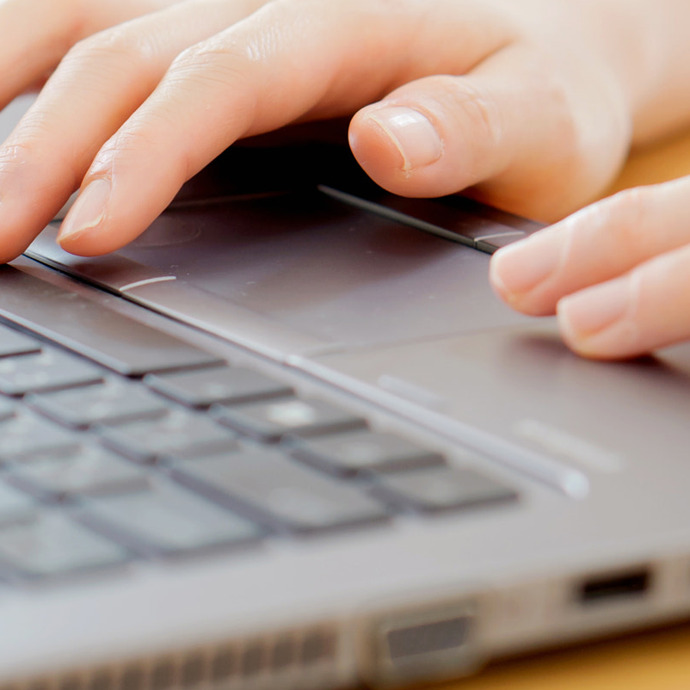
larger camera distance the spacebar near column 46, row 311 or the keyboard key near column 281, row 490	The spacebar
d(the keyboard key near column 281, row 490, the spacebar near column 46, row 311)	106 millimeters
